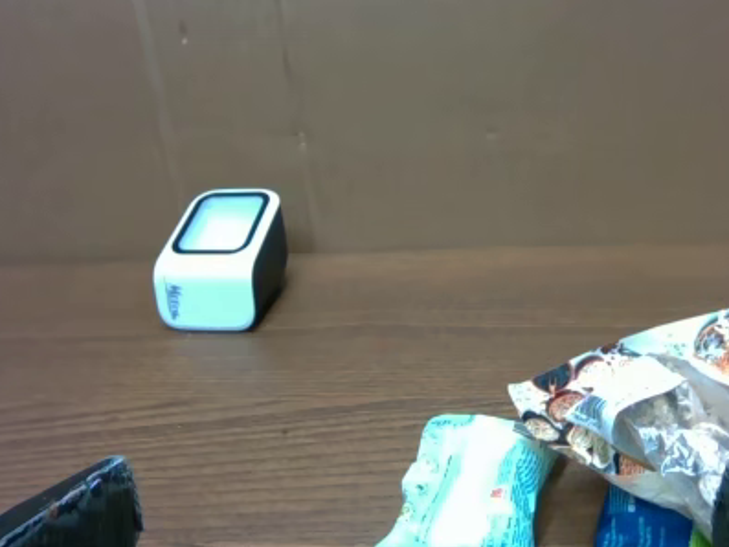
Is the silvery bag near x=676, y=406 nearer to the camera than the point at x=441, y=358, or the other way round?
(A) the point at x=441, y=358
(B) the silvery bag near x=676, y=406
(B) the silvery bag near x=676, y=406
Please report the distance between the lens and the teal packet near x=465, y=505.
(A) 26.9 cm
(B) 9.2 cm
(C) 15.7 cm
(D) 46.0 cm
(A) 26.9 cm
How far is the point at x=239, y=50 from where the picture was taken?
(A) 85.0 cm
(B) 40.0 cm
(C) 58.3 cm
(C) 58.3 cm
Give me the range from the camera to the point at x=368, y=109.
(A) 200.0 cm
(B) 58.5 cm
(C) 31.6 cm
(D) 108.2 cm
(B) 58.5 cm
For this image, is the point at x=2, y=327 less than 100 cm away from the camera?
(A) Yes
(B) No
(A) Yes
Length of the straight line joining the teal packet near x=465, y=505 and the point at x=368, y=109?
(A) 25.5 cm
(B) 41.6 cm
(B) 41.6 cm
